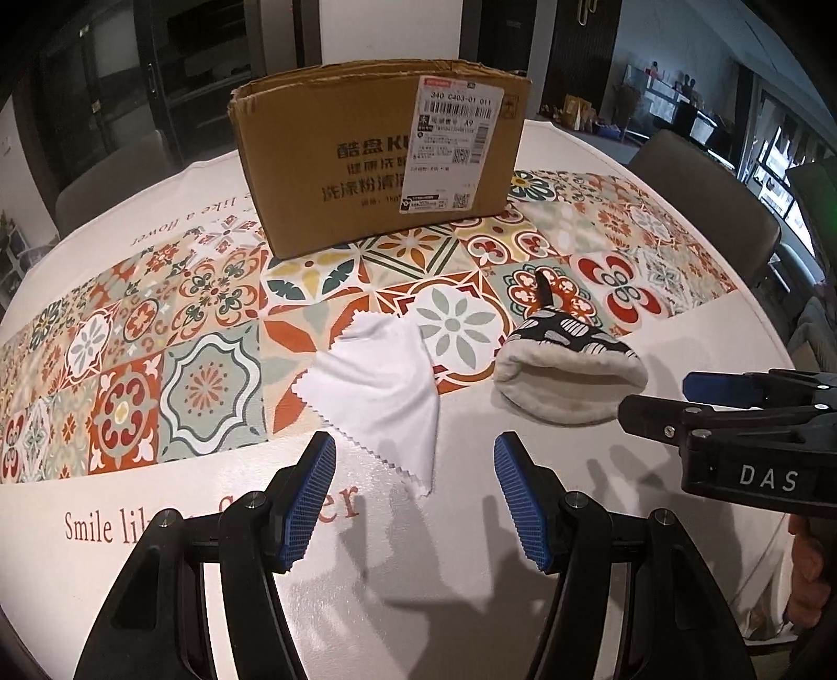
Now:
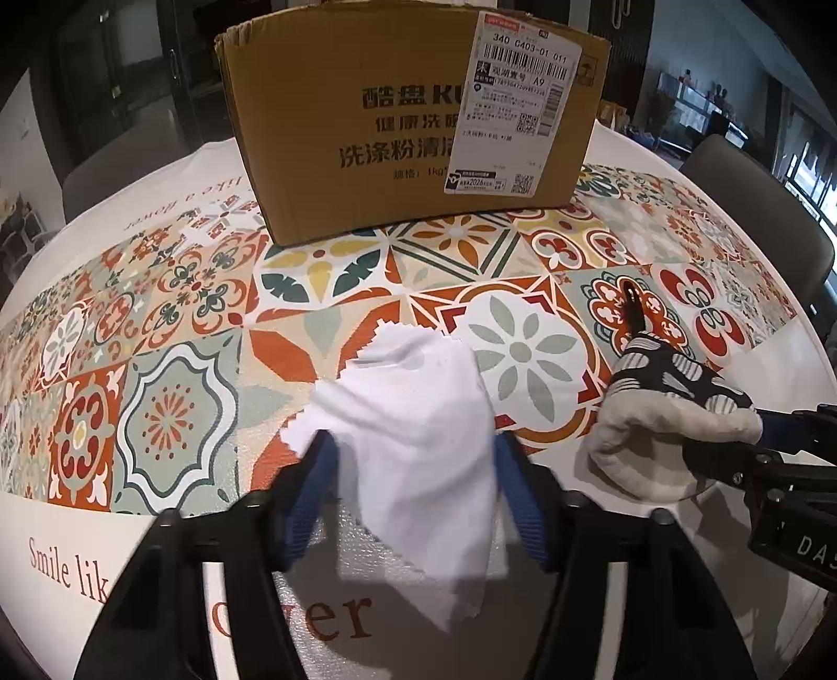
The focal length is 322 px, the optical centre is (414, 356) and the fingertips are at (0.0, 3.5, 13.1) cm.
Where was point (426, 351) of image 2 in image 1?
[387, 328]
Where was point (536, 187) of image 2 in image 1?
[472, 201]
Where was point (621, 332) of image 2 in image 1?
[533, 308]
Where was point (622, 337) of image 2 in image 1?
[533, 311]
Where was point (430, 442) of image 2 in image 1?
[392, 385]
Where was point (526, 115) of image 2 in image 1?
[460, 150]
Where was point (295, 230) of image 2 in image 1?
[290, 247]
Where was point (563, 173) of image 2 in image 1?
[495, 189]
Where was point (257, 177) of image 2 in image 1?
[262, 210]
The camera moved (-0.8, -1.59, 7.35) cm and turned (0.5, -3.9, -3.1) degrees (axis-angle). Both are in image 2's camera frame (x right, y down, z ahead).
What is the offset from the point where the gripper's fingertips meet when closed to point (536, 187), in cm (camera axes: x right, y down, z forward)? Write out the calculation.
In image 1: (472, 201)
Lens distortion: too large to triangulate
Depth by eye ≈ 20.0 cm
Right of the camera ≈ 8.9 cm
Down from the camera ≈ -12.4 cm
From the fingertips = (right, down, depth) - fingertips = (8.9, -12.4, 20.0) - (0.0, 3.5, 13.1) = (8.9, -15.9, 6.9) cm
Is that point where the fingertips would close? no
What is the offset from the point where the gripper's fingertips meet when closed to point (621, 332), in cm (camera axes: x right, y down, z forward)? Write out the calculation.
In image 1: (533, 308)
Lens distortion: too large to triangulate
Depth by eye ≈ 15.6 cm
Right of the camera ≈ 11.7 cm
Down from the camera ≈ -1.3 cm
From the fingertips = (right, down, depth) - fingertips = (11.7, -1.3, 15.6) - (0.0, 3.5, 13.1) = (11.7, -4.8, 2.5) cm
Is that point where the fingertips would close? no
